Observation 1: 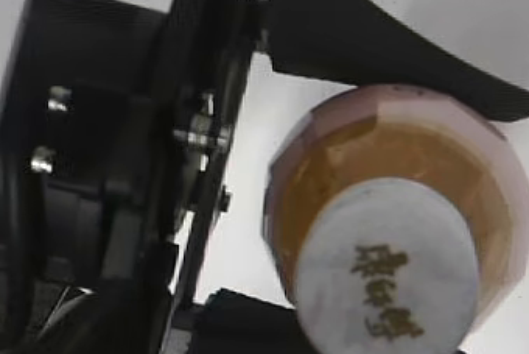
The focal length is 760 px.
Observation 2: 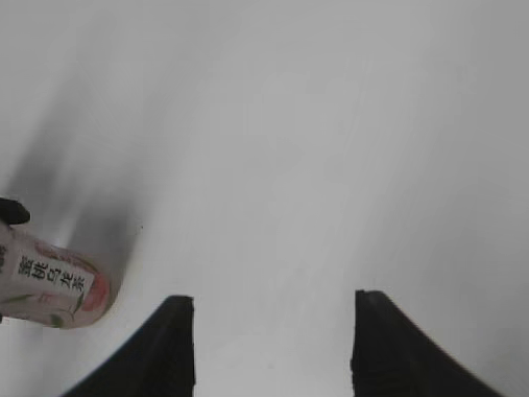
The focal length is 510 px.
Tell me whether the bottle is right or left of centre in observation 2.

Left.

